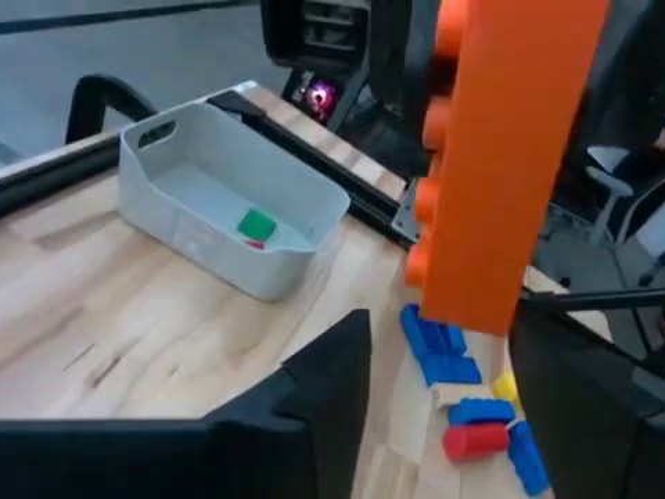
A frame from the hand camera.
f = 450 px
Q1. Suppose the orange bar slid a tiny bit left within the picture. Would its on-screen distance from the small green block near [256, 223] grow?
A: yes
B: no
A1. B: no

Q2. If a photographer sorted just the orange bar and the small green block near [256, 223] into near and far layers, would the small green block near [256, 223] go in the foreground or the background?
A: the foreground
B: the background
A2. B: the background

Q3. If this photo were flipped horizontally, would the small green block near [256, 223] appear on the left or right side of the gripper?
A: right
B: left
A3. A: right

